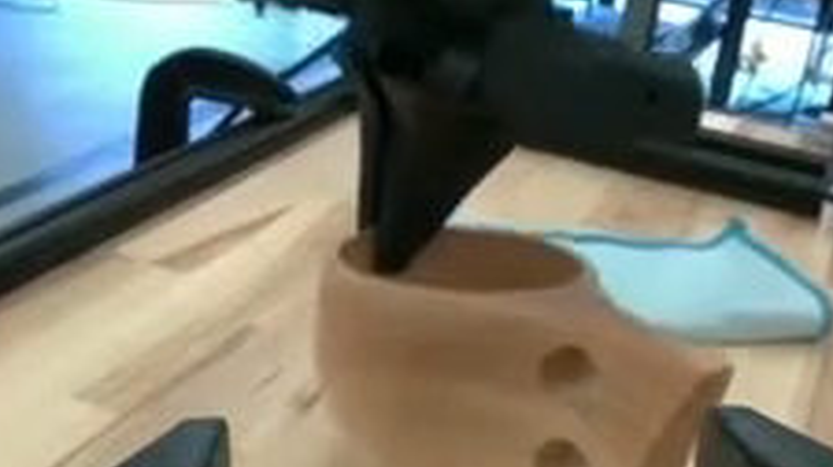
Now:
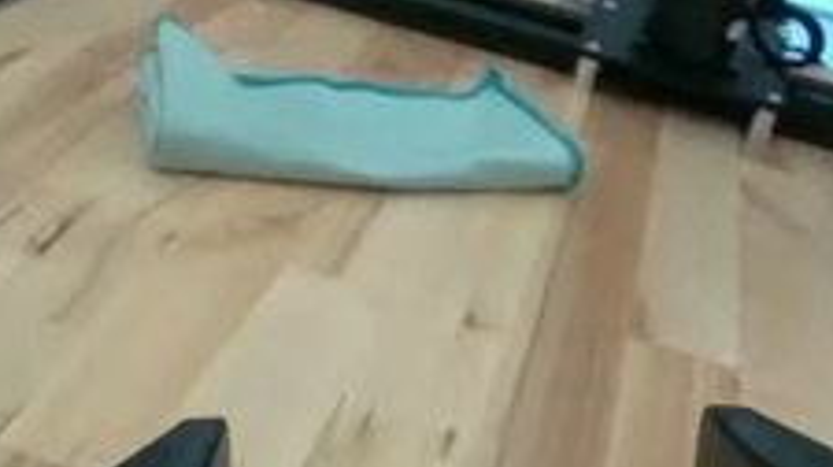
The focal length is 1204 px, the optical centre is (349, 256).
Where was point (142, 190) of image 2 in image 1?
hidden
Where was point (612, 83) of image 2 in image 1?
out of view
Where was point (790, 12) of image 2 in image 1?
out of view
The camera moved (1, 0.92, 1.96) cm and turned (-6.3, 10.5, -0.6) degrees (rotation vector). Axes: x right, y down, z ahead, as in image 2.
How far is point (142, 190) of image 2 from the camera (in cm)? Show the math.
In image 1: hidden, so can't triangulate
Depth ≈ 49.3 cm
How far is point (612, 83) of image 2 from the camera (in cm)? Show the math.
In image 1: out of view, so can't triangulate
Depth ≈ 73.9 cm
